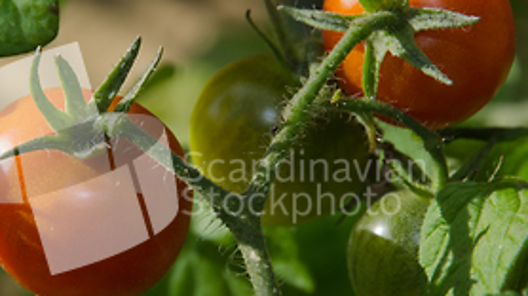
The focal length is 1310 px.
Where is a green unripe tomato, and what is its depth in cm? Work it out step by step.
Pixel: (251, 131)
Edge pixels: (202, 92), (359, 200)
Size in the image = √((359 - 202)² + (200 - 92)²) = 191 px
Real size ≈ 2.7 cm
Depth = focal length × real size / size in the image = 1310 × 2.7 / 191 = 18.5 cm
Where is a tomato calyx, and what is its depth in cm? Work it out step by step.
Pixel: (384, 19)
Edge pixels: (282, 6), (475, 21)
Size in the image = √((475 - 282)² + (21 - 6)²) = 194 px
Real size ≈ 2.4 cm
Depth = focal length × real size / size in the image = 1310 × 2.4 / 194 = 16.2 cm
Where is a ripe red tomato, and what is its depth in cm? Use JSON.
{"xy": [76, 211], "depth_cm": 16.5}
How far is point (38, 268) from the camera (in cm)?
16.8
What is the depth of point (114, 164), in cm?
16.5
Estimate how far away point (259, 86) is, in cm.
17.9
